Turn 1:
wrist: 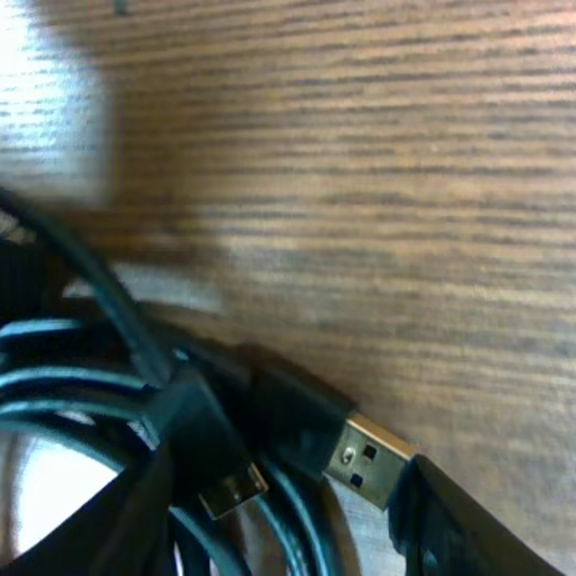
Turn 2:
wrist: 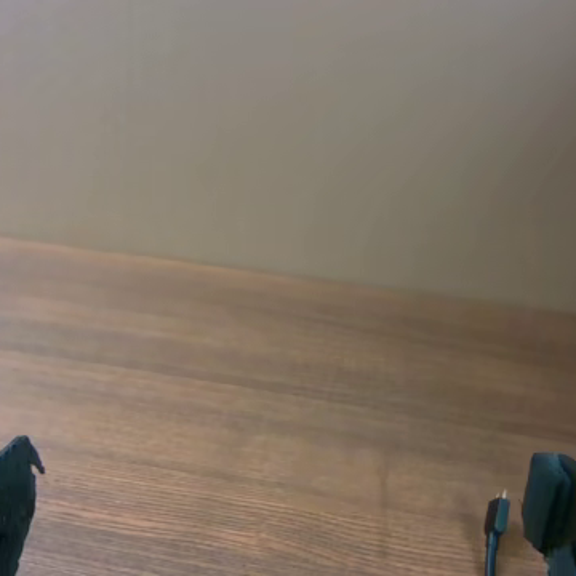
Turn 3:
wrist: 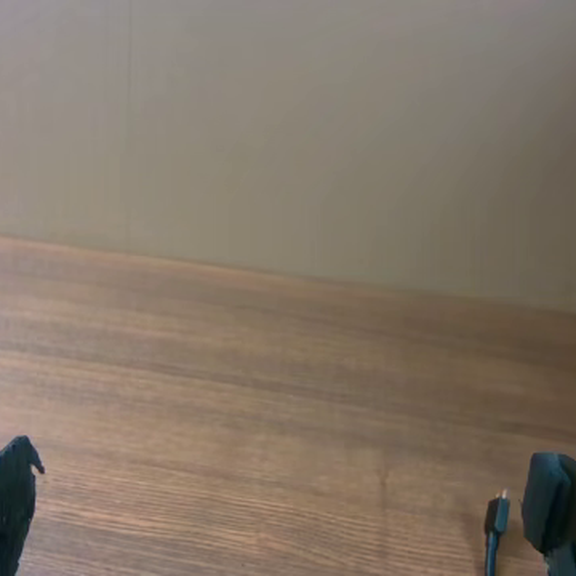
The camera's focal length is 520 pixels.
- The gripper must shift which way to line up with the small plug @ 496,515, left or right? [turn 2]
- right
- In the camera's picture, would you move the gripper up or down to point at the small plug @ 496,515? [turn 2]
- down
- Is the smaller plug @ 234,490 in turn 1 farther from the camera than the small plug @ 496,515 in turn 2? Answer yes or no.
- no
